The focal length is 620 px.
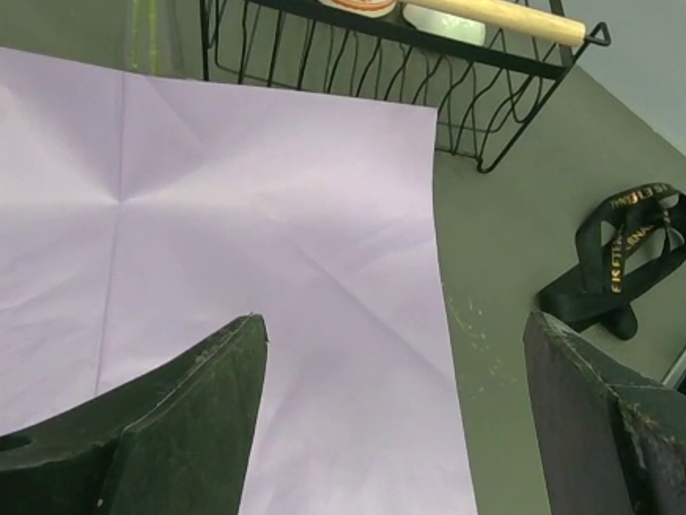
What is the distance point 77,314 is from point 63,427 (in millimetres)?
401

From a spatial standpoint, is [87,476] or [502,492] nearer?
[87,476]

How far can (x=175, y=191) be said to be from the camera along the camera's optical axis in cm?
51.6

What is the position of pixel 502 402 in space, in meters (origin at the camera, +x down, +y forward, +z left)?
(0.118, 0.496, -0.131)

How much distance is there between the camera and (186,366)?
0.365 ft

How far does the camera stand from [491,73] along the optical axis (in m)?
0.706

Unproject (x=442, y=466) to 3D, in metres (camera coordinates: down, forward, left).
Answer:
(0.157, 0.457, -0.075)

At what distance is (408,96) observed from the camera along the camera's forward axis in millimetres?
649

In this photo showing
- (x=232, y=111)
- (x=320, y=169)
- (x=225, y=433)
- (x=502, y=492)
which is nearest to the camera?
(x=225, y=433)

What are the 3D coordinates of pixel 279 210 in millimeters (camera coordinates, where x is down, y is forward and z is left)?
(-41, 536, 54)

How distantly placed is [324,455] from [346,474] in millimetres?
20

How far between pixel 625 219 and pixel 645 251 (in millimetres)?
40

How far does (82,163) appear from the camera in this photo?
49.7 centimetres

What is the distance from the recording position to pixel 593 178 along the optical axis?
0.663m

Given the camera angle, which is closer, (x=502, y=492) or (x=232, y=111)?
(x=502, y=492)

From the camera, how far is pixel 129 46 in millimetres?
467

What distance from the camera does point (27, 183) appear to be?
0.488 metres

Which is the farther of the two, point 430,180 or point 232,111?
point 430,180

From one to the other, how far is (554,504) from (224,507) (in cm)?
6.5

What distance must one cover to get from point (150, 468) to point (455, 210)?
20.83 inches

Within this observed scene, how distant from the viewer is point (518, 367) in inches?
20.32

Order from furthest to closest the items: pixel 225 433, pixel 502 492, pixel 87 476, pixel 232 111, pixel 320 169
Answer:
1. pixel 320 169
2. pixel 232 111
3. pixel 502 492
4. pixel 225 433
5. pixel 87 476

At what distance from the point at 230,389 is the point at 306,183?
0.429 m
